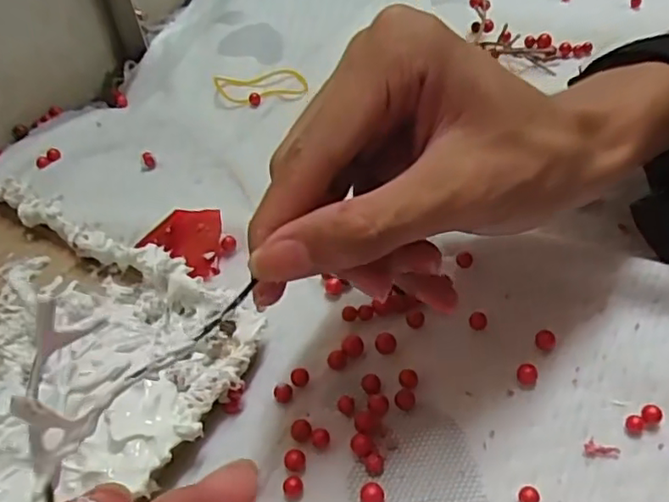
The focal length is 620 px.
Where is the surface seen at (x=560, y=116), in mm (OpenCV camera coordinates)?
(74, -44, 204)

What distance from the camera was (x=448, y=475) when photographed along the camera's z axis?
21.5cm

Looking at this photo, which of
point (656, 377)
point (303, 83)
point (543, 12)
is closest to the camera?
point (656, 377)

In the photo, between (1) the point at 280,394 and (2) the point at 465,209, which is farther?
(1) the point at 280,394

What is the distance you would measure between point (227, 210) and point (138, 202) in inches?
2.00

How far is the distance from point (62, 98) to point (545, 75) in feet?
1.026

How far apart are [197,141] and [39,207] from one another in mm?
89

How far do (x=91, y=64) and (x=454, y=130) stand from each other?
33.5 cm

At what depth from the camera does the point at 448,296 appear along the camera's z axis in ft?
0.667

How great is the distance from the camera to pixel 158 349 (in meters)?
0.257

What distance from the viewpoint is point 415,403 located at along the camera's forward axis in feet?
0.756

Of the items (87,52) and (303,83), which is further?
(87,52)

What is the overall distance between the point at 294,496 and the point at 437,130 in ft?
0.425

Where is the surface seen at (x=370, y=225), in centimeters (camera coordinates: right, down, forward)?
(1.0, -0.7, 16.8)

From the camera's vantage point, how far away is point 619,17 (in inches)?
16.50

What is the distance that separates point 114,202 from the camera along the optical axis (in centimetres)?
31.8

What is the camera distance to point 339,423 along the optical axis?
9.03 inches

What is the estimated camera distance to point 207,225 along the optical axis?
0.966 feet

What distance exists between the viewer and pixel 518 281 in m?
0.262

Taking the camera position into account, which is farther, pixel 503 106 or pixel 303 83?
pixel 303 83

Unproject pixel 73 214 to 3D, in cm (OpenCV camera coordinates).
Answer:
(-12.4, -1.7, 29.4)

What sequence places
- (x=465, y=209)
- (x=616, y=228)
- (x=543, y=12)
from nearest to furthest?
(x=465, y=209), (x=616, y=228), (x=543, y=12)

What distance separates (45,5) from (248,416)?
0.977 ft
